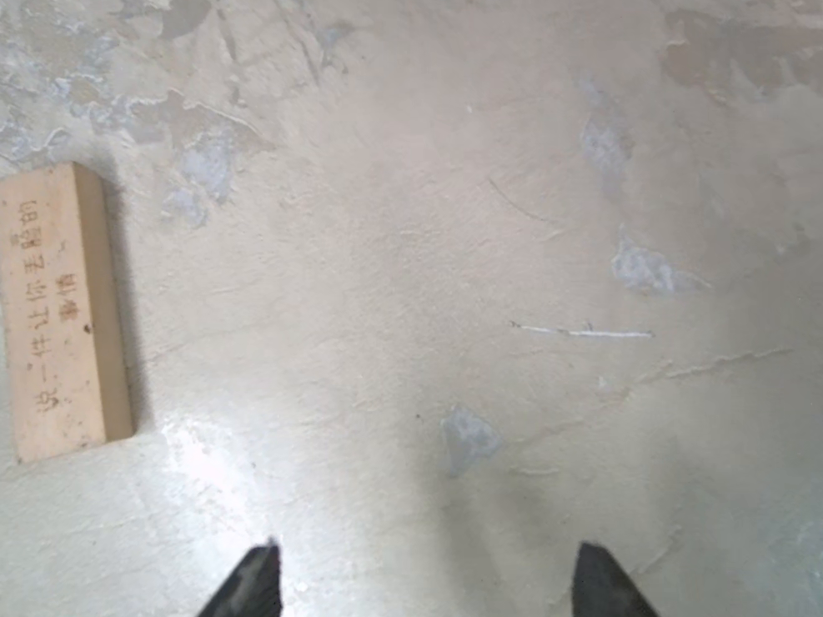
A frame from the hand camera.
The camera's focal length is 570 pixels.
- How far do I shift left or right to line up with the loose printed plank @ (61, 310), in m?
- 0.098 m left
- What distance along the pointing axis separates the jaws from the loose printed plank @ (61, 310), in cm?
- 7.1 cm
